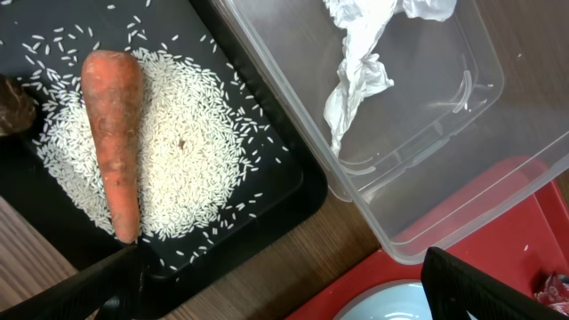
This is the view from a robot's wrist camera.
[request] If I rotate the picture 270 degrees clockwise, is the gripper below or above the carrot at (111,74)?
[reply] Above.
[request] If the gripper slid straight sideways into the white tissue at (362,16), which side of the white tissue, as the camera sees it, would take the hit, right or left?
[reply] Left.
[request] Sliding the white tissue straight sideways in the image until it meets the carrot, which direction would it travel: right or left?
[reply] Left.
